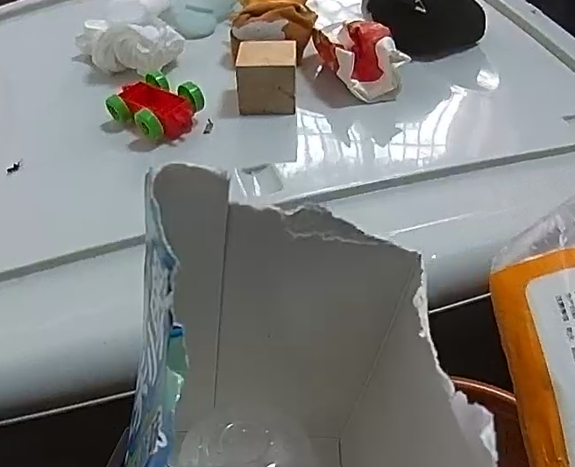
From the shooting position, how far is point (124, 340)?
21.2 cm

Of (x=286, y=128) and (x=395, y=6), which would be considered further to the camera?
(x=395, y=6)

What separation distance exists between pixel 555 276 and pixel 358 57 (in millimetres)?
212

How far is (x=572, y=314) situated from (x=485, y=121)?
0.206 meters

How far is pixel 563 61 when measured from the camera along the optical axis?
1.309 ft

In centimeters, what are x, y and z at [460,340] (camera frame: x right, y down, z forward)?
(9.5, 5.6, 28.0)

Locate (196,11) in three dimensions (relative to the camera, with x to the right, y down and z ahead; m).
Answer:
(-0.070, -0.181, 0.406)

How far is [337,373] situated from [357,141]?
225 millimetres

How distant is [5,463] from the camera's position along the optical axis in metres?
0.315

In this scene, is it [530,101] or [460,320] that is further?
[530,101]

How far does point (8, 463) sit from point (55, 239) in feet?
0.601

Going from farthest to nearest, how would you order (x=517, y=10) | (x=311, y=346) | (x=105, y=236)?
(x=517, y=10) > (x=105, y=236) > (x=311, y=346)

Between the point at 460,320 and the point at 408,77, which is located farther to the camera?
the point at 408,77

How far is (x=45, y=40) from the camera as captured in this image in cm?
42.2

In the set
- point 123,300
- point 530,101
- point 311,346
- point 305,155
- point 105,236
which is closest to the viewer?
point 311,346

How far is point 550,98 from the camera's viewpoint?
0.354m

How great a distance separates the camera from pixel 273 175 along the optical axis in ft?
0.942

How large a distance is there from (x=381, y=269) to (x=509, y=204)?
21.4 cm

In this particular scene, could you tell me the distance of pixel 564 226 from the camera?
167 millimetres

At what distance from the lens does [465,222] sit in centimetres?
26.3

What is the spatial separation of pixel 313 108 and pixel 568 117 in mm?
180

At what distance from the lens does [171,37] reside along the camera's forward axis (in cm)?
35.7

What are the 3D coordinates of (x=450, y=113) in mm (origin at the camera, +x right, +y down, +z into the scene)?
(105, -80, 333)
